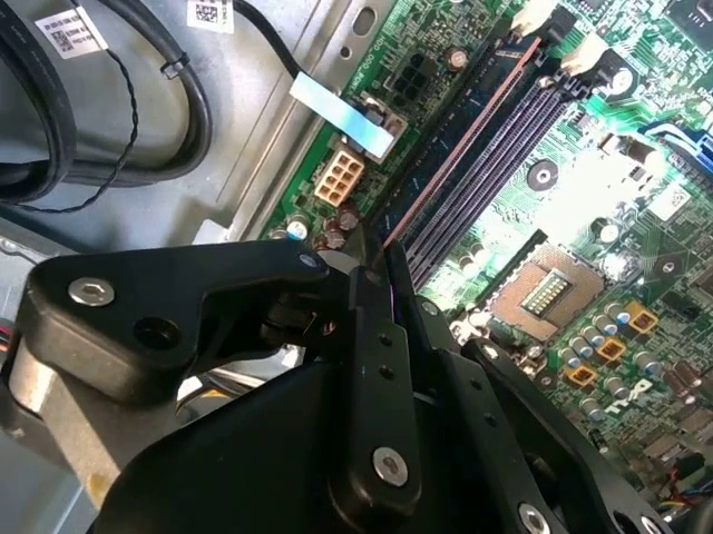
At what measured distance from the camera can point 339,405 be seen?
0.245ft

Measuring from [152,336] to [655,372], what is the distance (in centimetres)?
23.6

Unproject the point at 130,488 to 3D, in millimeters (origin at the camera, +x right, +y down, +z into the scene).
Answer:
(-27, 27, 52)

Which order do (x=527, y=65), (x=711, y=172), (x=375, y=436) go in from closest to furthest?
1. (x=375, y=436)
2. (x=527, y=65)
3. (x=711, y=172)

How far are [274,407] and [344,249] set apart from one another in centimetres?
8.9

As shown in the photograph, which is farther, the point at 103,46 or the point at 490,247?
the point at 490,247

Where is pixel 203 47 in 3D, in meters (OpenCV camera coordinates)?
(-0.053, -0.077, 0.153)

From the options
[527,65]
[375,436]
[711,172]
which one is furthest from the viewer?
[711,172]

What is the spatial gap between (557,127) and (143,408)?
0.516 feet

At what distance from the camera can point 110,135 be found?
16.7cm

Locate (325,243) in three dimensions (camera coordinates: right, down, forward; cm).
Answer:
(-1.1, -0.9, 16.7)

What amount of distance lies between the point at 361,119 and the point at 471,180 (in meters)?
0.050

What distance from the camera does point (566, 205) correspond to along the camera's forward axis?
6.79 inches

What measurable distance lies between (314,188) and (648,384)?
0.195 meters

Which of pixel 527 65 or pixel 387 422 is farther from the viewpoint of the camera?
pixel 527 65

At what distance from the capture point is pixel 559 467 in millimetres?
89

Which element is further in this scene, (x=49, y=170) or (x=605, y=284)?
(x=605, y=284)

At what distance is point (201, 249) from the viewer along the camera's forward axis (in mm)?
93

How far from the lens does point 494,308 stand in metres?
0.193

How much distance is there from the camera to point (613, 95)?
15.3 centimetres

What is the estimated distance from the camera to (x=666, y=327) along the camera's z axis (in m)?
0.203

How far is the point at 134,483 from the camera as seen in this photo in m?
0.053

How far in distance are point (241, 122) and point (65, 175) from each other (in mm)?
63
